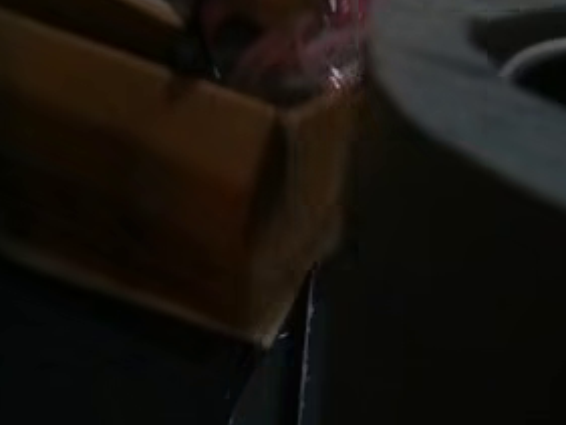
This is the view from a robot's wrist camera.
(1) What's the camera depth reading for the spot at pixel (341,371)?
(a) 109 millimetres
(b) 71 millimetres
Solution: b
(2) What's the z-distance of the spot at pixel (186,27) from the camera?
(a) 1403 millimetres
(b) 829 millimetres
Solution: b
(3) Could you tell me how far apart the spot at pixel (111,152) and the spot at pixel (77,87) really are?
(a) 44 millimetres
(b) 72 millimetres
(c) 118 millimetres
(d) 27 millimetres
Solution: b
